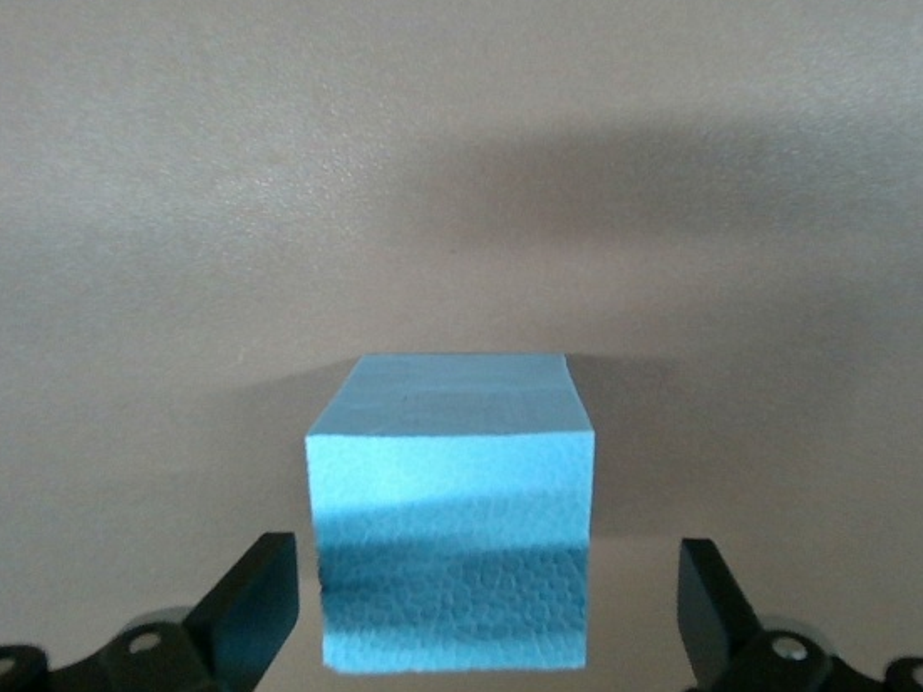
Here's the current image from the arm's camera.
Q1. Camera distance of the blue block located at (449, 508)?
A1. 13.4 cm.

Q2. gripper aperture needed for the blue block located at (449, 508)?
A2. 5.7 cm.

